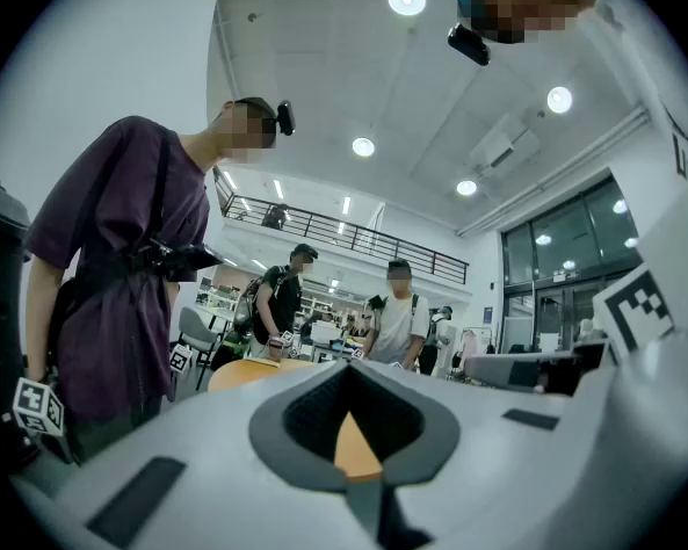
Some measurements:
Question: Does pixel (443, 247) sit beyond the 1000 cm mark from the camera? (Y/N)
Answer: N

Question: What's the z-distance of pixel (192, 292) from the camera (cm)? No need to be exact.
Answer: 199 cm

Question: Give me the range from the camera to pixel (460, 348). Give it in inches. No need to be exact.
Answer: 145 in

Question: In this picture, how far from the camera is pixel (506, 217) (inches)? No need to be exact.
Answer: 142 in

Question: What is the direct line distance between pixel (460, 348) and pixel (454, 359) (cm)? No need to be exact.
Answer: 30 cm

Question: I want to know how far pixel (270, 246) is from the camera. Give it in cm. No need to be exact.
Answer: 408 cm

